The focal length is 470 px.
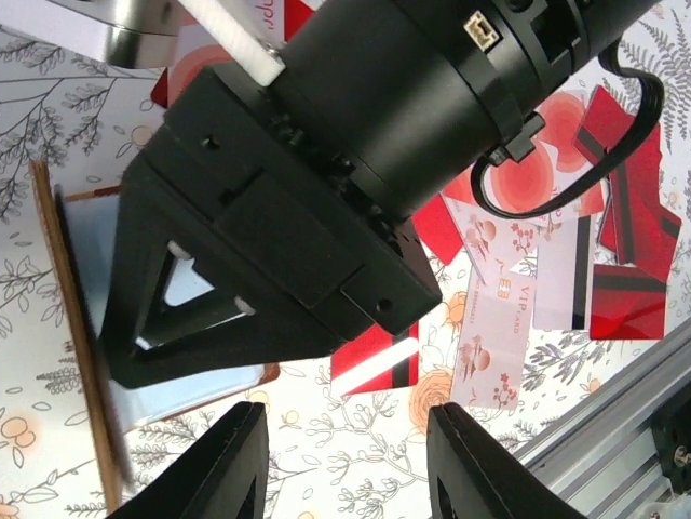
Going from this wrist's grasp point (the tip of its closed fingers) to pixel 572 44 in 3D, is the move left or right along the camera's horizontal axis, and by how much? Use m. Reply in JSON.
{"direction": "right", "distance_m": 0.048}

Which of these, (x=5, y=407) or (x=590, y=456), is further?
(x=590, y=456)

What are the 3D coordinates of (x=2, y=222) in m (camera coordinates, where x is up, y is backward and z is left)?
(0.015, -0.182, 0.136)

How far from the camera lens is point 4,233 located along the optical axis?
7.18 inches

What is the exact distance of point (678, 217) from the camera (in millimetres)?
370

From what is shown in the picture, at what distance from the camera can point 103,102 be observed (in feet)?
0.646

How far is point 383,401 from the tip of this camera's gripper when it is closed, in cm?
17.0

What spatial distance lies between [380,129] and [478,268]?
20.0 centimetres

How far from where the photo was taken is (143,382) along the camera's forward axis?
0.490 ft

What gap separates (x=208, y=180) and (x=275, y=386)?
0.154 meters

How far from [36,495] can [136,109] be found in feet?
0.546

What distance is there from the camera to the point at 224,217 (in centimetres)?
10.3

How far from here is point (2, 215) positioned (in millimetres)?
182

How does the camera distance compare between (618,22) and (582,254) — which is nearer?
(618,22)

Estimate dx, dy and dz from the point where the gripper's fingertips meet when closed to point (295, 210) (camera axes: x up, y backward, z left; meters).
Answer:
(0.044, -0.003, 0.011)

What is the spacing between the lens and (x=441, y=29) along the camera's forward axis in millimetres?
92

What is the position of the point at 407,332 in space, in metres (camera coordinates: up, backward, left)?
(-0.041, -0.264, -0.035)

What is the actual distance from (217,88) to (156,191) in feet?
0.094

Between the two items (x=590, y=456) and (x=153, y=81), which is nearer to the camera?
(x=153, y=81)

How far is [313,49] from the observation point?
10.0 centimetres

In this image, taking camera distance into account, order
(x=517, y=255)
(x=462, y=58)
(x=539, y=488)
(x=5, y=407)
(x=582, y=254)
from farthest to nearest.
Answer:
(x=582, y=254) > (x=517, y=255) > (x=5, y=407) > (x=462, y=58) > (x=539, y=488)

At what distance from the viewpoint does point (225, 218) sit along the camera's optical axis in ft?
0.338

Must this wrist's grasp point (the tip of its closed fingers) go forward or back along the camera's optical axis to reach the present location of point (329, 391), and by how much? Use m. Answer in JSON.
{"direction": "forward", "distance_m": 0.149}

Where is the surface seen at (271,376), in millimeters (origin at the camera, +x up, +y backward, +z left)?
(-57, -227, 36)

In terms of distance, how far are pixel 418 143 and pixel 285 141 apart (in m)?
0.029

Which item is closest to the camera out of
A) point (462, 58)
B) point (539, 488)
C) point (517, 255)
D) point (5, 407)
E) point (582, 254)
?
point (539, 488)
